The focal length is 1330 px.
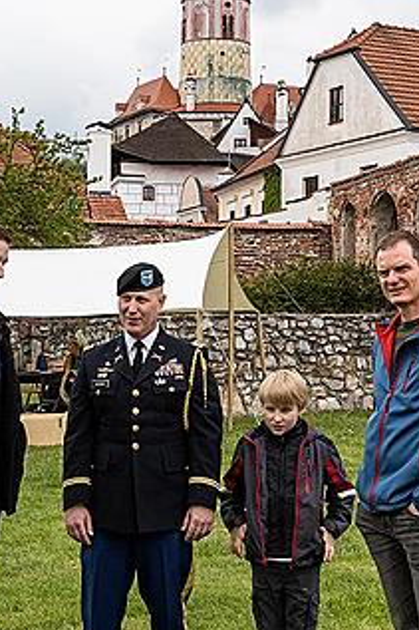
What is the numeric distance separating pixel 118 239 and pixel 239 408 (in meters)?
11.0

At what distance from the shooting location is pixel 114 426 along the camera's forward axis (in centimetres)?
511

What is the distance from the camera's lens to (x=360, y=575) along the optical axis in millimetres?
8080

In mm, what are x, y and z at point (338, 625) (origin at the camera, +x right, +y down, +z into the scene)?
(657, 1580, 6803)

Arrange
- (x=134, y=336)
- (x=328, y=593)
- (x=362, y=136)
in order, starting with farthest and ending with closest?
(x=362, y=136)
(x=328, y=593)
(x=134, y=336)

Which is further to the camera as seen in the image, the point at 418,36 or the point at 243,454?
the point at 418,36

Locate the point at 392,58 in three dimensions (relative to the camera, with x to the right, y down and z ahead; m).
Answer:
(4.88, -6.86, 35.70)

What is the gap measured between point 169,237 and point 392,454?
79.3ft

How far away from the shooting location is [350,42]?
1432 inches

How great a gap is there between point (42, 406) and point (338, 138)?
23045 millimetres

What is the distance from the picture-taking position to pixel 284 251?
28.9m

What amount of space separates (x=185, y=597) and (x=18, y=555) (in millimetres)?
3536

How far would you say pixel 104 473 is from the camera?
510cm

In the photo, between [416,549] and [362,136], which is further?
[362,136]

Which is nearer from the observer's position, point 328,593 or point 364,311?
point 328,593

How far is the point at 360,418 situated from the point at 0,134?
877cm

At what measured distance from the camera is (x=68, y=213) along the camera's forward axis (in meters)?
22.9

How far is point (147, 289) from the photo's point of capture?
501 centimetres

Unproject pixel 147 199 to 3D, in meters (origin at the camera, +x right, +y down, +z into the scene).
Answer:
(-3.14, -5.87, 67.53)

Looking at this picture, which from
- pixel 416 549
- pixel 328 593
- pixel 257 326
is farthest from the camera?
pixel 257 326

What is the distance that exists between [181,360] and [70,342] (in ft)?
51.5

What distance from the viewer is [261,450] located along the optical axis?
17.2ft

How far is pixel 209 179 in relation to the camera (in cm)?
7028
